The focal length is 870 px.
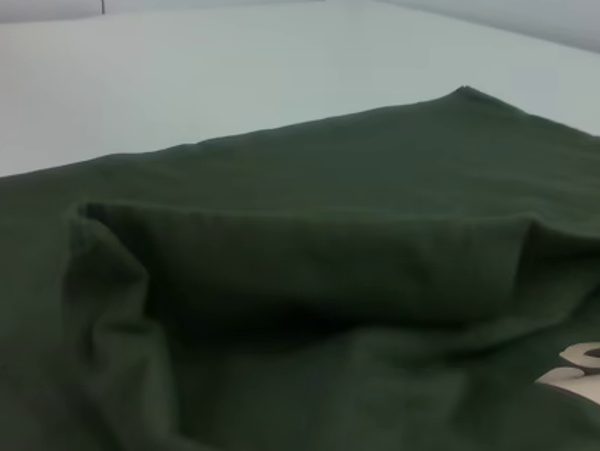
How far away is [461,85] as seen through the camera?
0.793 metres

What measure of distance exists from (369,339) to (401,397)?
3.3cm

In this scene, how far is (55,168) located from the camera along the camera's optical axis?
0.525m

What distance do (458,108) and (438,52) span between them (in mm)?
233

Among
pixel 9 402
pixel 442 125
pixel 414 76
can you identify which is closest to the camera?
pixel 9 402

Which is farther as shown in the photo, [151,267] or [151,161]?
[151,161]

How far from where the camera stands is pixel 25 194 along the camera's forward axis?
483 mm

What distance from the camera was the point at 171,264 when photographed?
0.332 m

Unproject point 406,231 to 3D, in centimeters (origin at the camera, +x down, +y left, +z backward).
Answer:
(0.3, -4.1, -33.4)

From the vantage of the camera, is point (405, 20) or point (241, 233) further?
point (405, 20)

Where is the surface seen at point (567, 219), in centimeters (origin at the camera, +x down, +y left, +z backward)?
(-0.3, -14.9, -49.5)

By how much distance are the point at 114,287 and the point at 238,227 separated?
0.176 feet

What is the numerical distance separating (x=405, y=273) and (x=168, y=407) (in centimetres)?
10.7

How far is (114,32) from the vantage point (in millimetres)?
900

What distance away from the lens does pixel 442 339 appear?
34.2 cm

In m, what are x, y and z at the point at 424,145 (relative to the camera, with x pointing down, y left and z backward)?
(-0.055, -0.086, -0.612)

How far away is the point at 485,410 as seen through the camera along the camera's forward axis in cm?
30.0

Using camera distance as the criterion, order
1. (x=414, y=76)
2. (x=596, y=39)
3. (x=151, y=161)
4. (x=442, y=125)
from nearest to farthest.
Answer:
(x=151, y=161) → (x=442, y=125) → (x=414, y=76) → (x=596, y=39)

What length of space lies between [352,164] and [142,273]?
0.260 meters

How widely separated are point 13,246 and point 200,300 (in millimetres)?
131

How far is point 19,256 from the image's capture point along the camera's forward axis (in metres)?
0.412

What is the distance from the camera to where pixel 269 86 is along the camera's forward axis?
742 millimetres

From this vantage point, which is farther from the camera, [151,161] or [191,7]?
[191,7]
